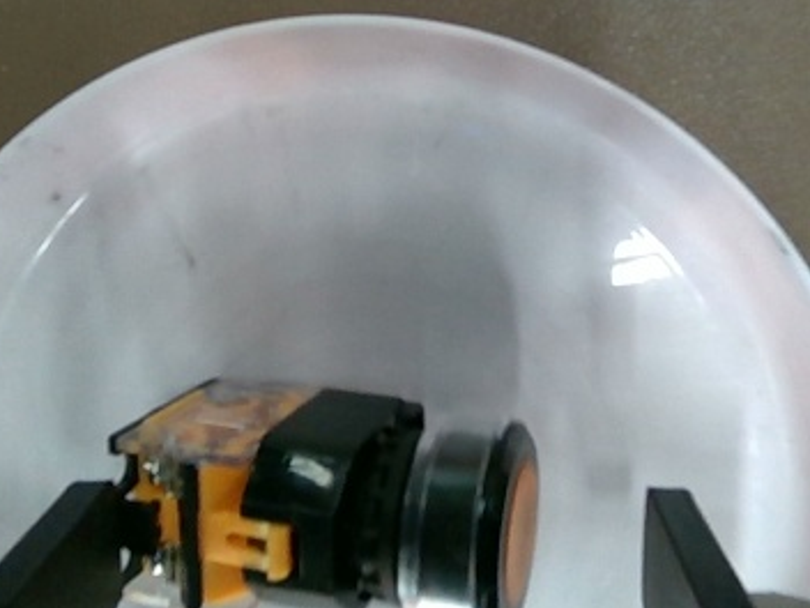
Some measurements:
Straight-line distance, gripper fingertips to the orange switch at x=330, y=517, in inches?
roughly 1.3 inches
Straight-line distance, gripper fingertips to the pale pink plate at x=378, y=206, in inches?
roughly 2.2 inches
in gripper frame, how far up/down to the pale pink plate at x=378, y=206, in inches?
up by 2.2 inches
